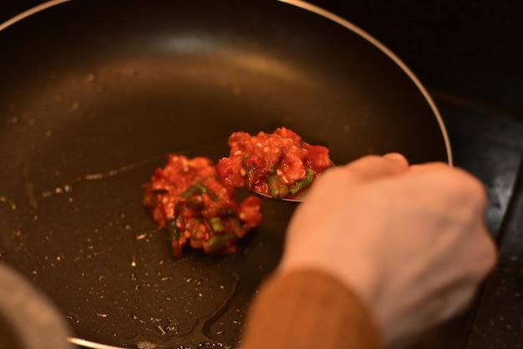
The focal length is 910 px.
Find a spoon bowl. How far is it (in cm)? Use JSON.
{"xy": [291, 198], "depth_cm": 48.8}
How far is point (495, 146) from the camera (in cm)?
60.8
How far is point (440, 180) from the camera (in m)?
0.376
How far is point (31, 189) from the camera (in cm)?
53.1
